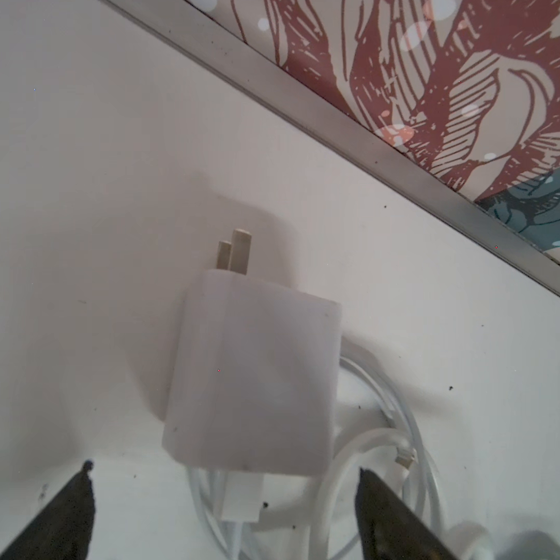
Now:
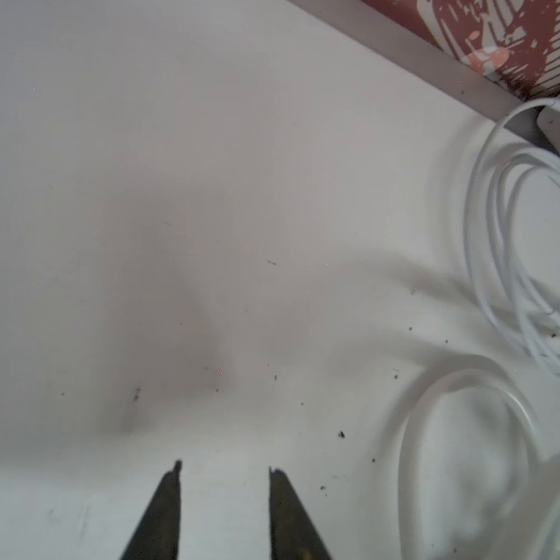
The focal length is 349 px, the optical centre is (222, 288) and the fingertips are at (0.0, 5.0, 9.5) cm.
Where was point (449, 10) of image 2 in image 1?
[363, 90]
